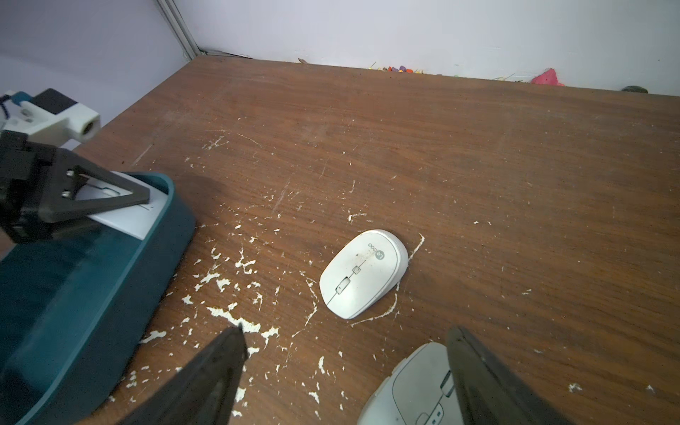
Q: Need to know the nearer one: the pale mouse at (128, 217) or the spot at (434, 75).
1. the spot at (434, 75) 2. the pale mouse at (128, 217)
A: 2
Q: Which is the more faraway one, the spot at (497, 386) or the spot at (229, 322)?
1. the spot at (229, 322) 2. the spot at (497, 386)
A: 1
Q: Can you tell me which is farther away, the white mouse at (362, 273) or the spot at (452, 129)?
1. the spot at (452, 129) 2. the white mouse at (362, 273)
A: 1
